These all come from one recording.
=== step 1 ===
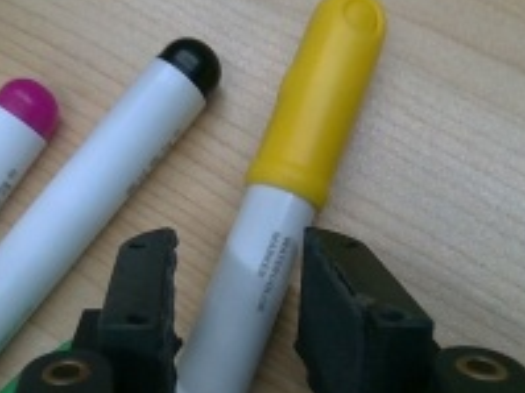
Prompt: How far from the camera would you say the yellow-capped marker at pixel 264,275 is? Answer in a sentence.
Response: The distance from the camera to the yellow-capped marker at pixel 264,275 is 0.112 meters.

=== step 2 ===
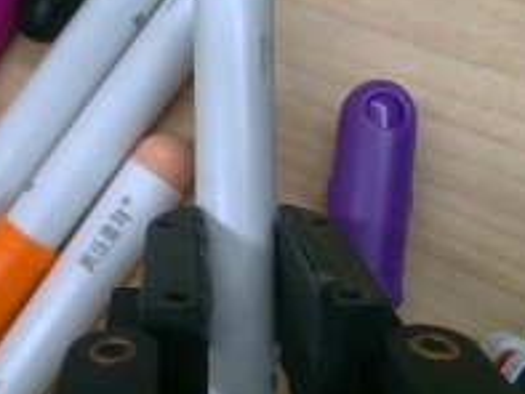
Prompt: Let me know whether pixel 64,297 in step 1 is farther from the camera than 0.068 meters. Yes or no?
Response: Yes

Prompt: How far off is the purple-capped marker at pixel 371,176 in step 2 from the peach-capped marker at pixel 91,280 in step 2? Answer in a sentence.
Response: The 3D distance between the peach-capped marker at pixel 91,280 in step 2 and the purple-capped marker at pixel 371,176 in step 2 comes to 0.063 meters.

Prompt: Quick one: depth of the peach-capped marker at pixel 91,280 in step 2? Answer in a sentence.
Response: Measured from the camera, the peach-capped marker at pixel 91,280 in step 2 is 0.121 meters away.

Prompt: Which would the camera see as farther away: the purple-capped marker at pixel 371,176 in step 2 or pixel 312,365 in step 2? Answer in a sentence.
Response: For the purple-capped marker at pixel 371,176 in step 2 versus pixel 312,365 in step 2, the deeper object is the purple-capped marker at pixel 371,176 in step 2.

